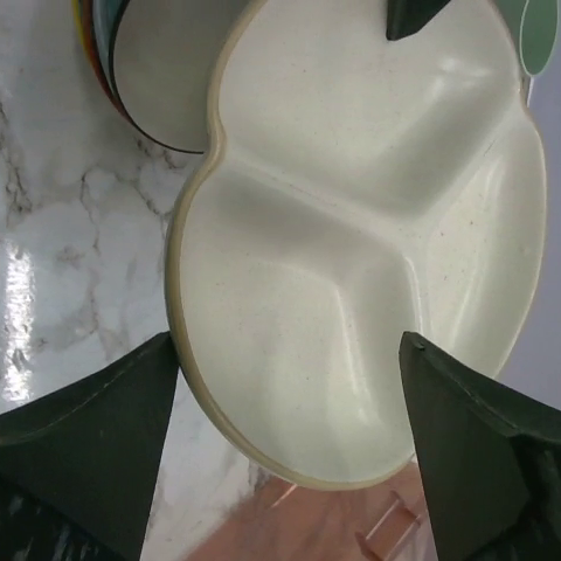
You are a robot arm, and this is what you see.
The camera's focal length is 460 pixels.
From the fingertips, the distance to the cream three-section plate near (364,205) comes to 6.7 centimetres.
